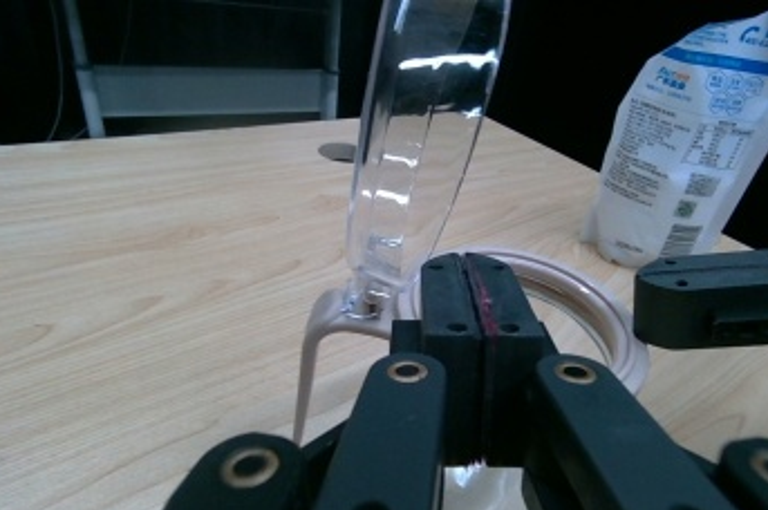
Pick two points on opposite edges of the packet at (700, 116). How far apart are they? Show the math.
Real size ≈ 9.6 cm
Edges: (637, 80), (765, 153)
Size in the image = √((765 − 637)² + (153 − 80)²) = 147 px
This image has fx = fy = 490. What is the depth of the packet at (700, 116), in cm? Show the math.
Distance = focal length × real size ÷ size in the image = 490 × 9.6 ÷ 147 = 32.0 cm
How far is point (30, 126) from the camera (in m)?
1.406
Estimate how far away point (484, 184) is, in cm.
46.2
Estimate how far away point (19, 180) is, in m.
0.337
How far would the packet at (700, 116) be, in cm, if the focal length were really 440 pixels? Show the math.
Distance = focal length × real size ÷ size in the image = 440 × 9.6 ÷ 147 = 28.7 cm
